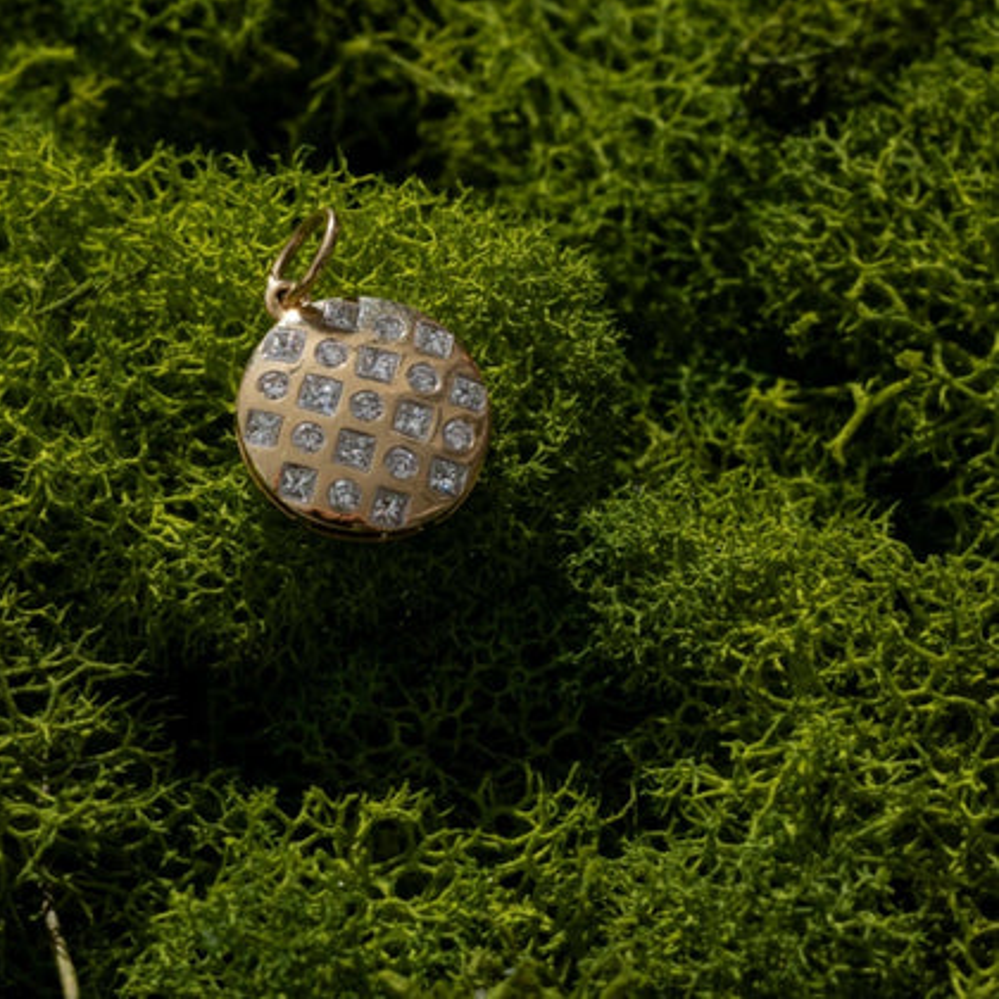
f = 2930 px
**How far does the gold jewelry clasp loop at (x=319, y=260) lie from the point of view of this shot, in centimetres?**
about 18.4 centimetres

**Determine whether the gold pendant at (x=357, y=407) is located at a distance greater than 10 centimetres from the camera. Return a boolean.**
true

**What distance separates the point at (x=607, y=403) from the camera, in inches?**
about 7.4 inches

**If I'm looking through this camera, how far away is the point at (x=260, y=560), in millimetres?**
about 179 millimetres

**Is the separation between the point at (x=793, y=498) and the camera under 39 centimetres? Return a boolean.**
true

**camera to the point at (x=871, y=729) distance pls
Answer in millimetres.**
about 176 millimetres

